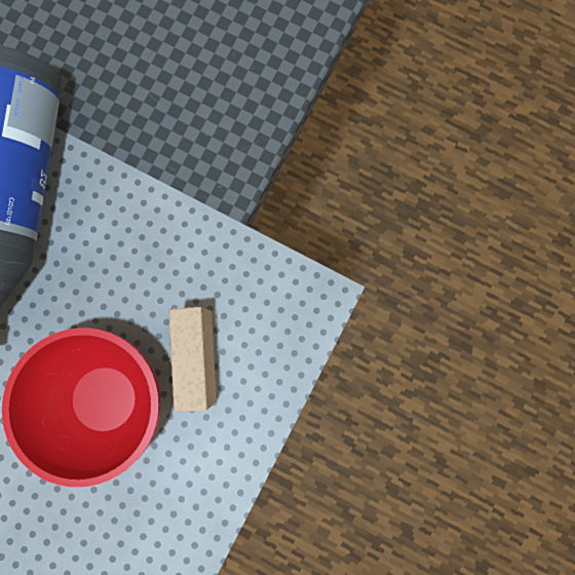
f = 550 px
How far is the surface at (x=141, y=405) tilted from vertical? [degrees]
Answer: 44°.
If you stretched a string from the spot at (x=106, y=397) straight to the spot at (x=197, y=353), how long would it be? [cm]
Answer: 9.9 cm.
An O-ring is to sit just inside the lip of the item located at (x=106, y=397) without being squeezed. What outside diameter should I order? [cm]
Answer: 9.7 cm.
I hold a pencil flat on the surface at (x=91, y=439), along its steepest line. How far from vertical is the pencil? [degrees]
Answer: 46°.
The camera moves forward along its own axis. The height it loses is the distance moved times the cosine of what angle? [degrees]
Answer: 6°.
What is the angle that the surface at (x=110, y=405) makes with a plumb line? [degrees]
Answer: 90°.
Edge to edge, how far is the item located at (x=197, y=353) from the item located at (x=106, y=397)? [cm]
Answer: 1.1 cm.
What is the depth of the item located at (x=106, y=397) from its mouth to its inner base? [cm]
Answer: 4.9 cm.
